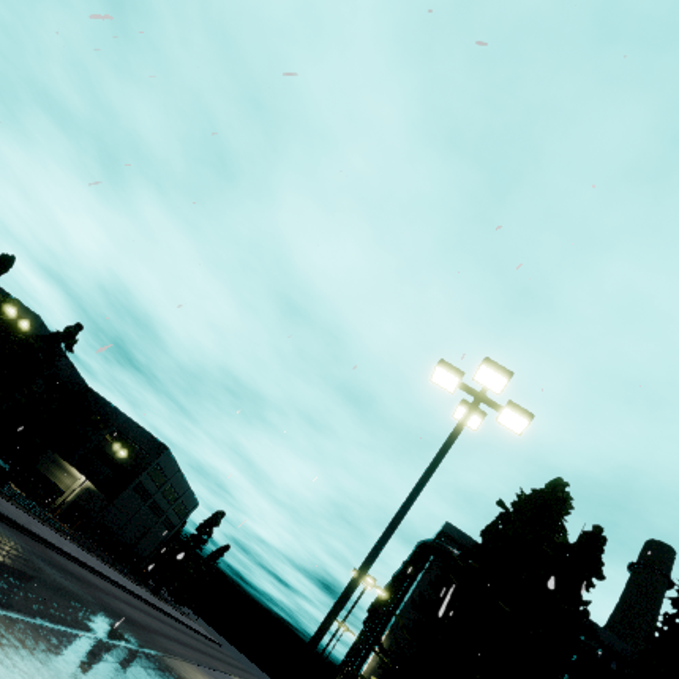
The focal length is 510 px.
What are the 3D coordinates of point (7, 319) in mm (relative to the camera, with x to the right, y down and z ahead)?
(-36074, -1454, 57102)

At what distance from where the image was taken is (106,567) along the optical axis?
47.8 metres

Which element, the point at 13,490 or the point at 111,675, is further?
the point at 13,490

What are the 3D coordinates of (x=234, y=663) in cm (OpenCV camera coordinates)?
(-1515, 4814, 6934)

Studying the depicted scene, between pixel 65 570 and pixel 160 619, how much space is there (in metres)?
21.0

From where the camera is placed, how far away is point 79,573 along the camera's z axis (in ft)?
102

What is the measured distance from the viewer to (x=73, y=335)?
161ft

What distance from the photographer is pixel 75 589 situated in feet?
79.2

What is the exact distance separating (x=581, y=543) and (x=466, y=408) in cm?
974

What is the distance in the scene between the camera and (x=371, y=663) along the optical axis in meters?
26.8

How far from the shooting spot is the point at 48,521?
4179 cm

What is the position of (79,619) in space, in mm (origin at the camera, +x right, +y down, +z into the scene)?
(-9915, 10937, 18570)

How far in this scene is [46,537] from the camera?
3247 cm

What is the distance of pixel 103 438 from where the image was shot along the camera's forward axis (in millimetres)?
70105

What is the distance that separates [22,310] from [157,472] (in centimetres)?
2689

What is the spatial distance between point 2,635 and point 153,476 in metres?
65.5

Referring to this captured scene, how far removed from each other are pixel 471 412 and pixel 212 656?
5494cm

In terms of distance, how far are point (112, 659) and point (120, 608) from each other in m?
18.1

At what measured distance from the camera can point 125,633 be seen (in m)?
23.4
